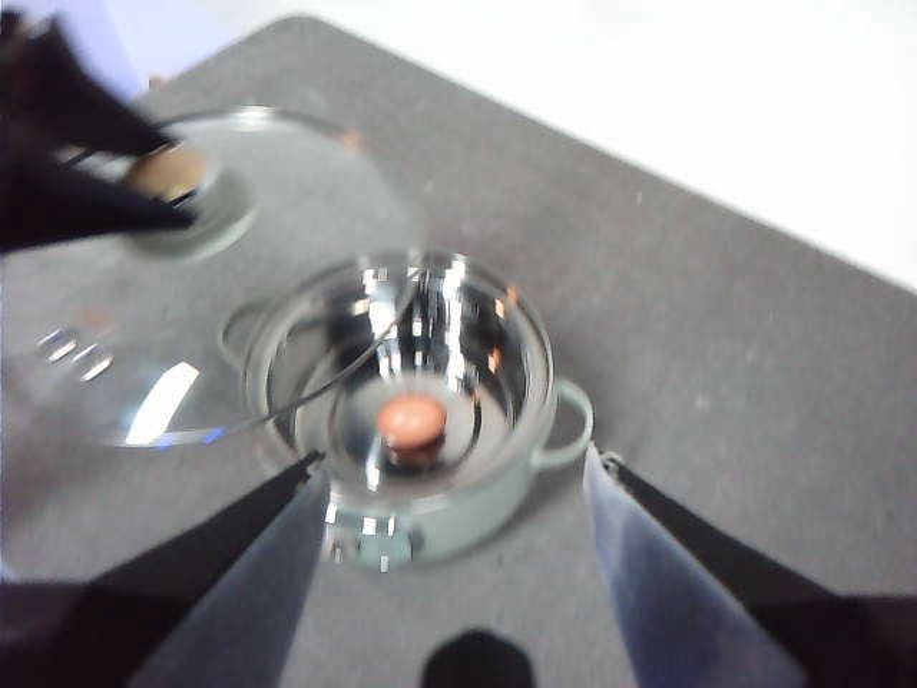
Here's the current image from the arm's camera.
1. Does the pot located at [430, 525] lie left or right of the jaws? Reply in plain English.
For alignment with the pot located at [430, 525], the direction of travel is left.
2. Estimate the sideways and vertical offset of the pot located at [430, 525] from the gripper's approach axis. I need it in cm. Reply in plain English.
The alignment correction needed for the pot located at [430, 525] in the tool frame is 2.7 cm to the left and 21.0 cm down.
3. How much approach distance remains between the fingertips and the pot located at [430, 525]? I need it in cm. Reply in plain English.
The axial distance from the jaws to the pot located at [430, 525] is 25.9 cm.
